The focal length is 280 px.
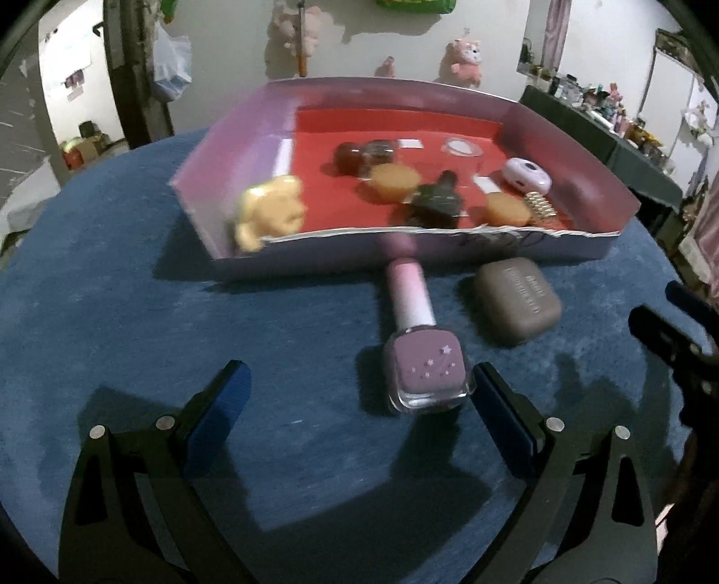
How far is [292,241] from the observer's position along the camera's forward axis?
11.3 centimetres

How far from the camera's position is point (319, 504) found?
3.26 inches

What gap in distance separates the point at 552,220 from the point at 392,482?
202 millimetres

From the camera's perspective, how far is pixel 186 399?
0.104 meters

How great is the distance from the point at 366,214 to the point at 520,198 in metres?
0.153

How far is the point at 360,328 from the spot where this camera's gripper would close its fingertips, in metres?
0.015

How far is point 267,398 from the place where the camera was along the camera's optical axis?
10.9 cm

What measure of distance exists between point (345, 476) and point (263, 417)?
42 millimetres

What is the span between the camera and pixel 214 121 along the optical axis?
1.046m

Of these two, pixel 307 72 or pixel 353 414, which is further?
pixel 307 72

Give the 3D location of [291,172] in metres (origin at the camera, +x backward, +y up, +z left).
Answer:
(-0.220, 0.098, 0.056)

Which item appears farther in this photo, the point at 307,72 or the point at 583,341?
the point at 307,72

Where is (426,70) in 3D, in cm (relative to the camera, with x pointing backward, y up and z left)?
(-97.1, 100.4, -32.3)

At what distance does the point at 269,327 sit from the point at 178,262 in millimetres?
86

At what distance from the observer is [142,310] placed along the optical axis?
0.426 feet

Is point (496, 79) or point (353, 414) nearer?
point (353, 414)

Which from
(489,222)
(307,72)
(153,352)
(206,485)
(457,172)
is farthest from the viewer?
(307,72)

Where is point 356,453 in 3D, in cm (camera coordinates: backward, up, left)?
(-9.7, -6.7, 0.0)

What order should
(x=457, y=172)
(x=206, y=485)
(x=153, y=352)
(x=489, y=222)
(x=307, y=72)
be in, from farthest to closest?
(x=307, y=72)
(x=457, y=172)
(x=489, y=222)
(x=153, y=352)
(x=206, y=485)

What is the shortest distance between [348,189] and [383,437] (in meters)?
0.172

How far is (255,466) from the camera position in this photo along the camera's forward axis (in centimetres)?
9.0

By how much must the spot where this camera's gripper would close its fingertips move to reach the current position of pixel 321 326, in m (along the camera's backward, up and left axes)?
(-0.002, 0.015, 0.017)

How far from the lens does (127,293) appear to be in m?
0.136

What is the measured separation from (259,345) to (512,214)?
0.184m

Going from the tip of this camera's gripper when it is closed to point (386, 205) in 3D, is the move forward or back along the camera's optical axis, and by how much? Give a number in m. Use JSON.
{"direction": "forward", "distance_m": 0.063}

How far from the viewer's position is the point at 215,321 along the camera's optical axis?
0.131m

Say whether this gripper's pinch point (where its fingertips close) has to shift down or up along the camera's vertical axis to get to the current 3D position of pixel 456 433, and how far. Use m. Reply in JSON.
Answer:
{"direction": "down", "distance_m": 0.029}
